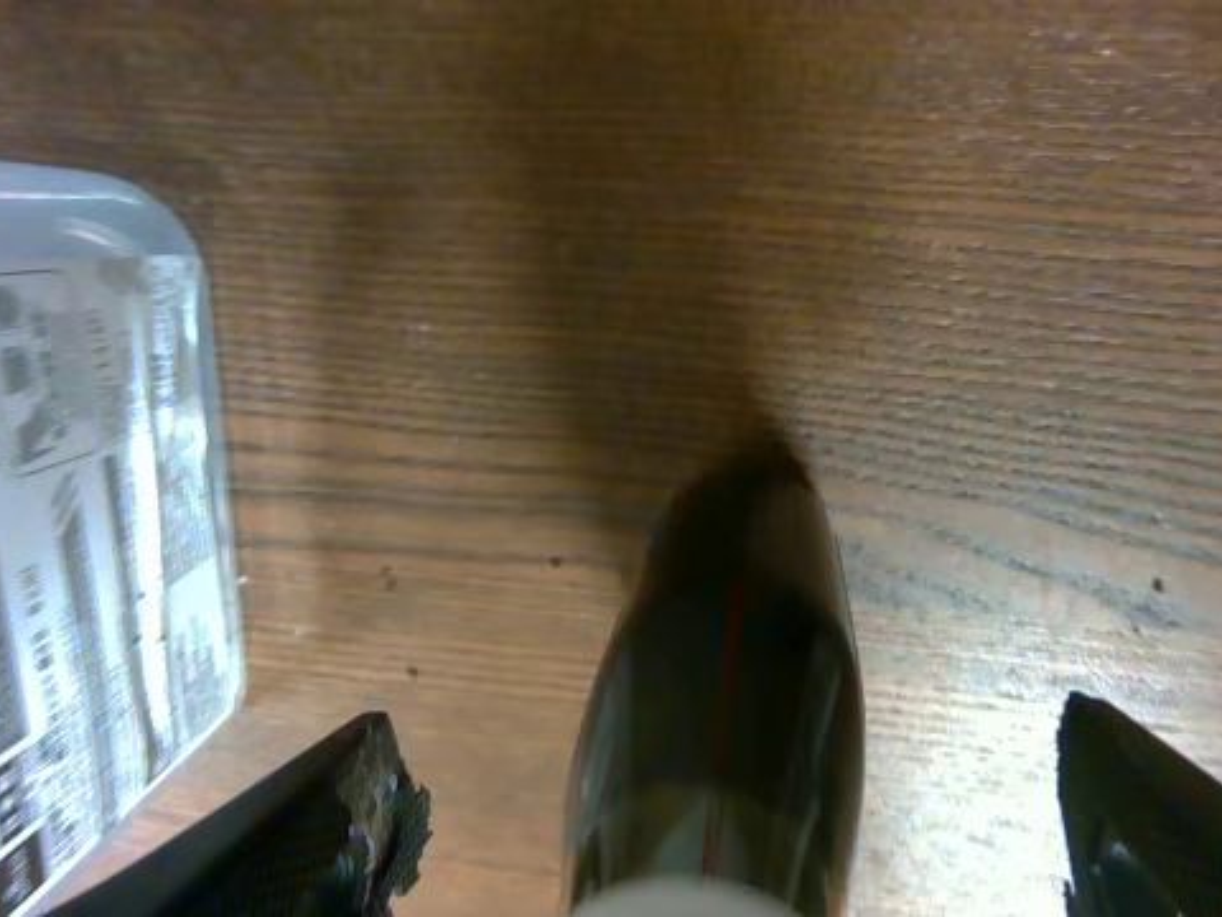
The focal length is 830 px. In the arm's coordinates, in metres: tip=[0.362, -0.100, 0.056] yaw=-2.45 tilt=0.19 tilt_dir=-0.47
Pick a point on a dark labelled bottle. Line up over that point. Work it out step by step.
Dark labelled bottle: pixel (716, 765)
Spot straight below the gripper: (722, 554)
Offset right in the picture ≈ 0.004 m
Offset up in the picture ≈ 0.010 m (as if seen from straight overhead; perspective puts the point's pixel below the landing spot)
Picture right, in the arm's axes = (cos(yaw), sin(yaw)) = (cos(-2.45), sin(-2.45)) = (-0.770, -0.638)
Picture up, in the arm's axes = (-sin(yaw), cos(yaw)) = (0.638, -0.770)
Move = offset right · picture right + offset up · picture up = 0.004 · (-0.770, -0.638) + 0.010 · (0.638, -0.770) = (0.003, -0.010) m
Goal = tip + move = (0.362, -0.100) + (0.003, -0.010) = (0.365, -0.110) m
Distance to move = √(0.003² + (-0.010)²) = 0.010 m
Lined up before the move (within 0.02 m)? 0.010 < 0.02, so yes
